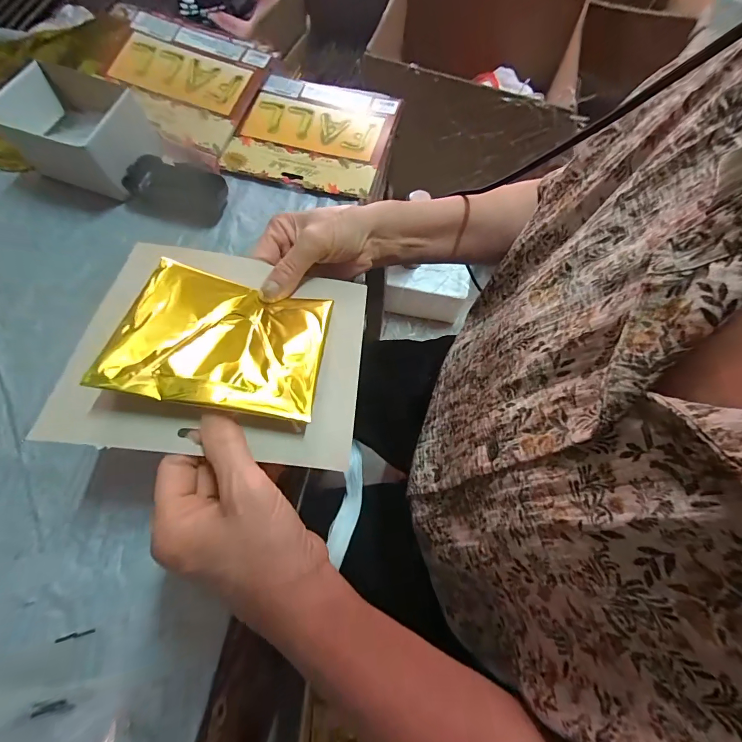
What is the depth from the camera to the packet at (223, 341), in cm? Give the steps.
Edges: (85, 372), (312, 417)
Real size across the line of sight ~ 16.4 cm
Size in pixels = sqrt((312 - 85)**2 + (417 - 372)**2) = 231 px
Focal length ~ 380 px
Depth = focal length * real size / size in pixels = 380 * 16.4 / 231 = 27.0 cm
